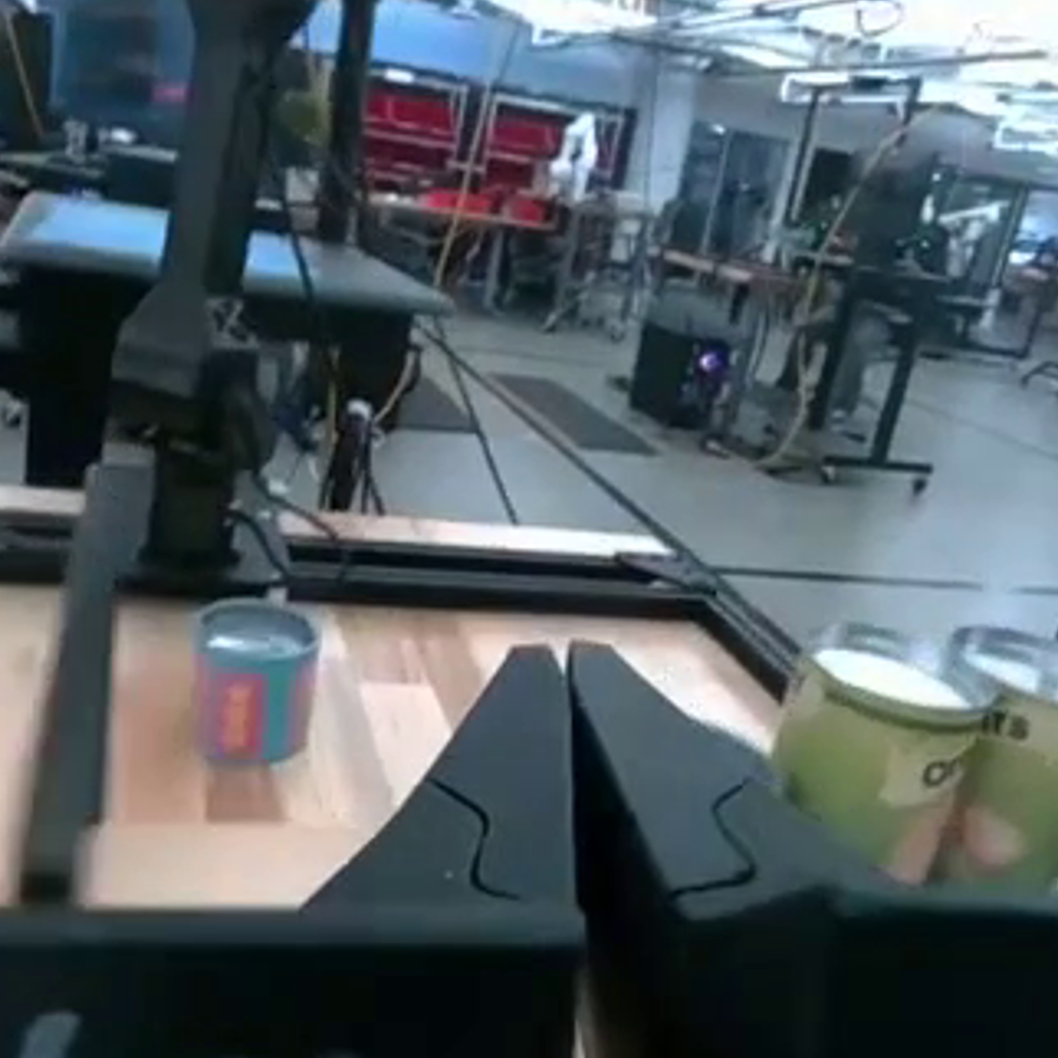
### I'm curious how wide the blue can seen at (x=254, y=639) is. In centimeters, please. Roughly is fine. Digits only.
5

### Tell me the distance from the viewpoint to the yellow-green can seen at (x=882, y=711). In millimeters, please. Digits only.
369

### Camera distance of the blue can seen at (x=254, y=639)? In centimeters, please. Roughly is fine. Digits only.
54

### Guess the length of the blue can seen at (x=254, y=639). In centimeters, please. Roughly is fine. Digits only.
8

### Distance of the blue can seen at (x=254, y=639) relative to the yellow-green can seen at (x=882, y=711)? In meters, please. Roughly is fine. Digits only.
0.30

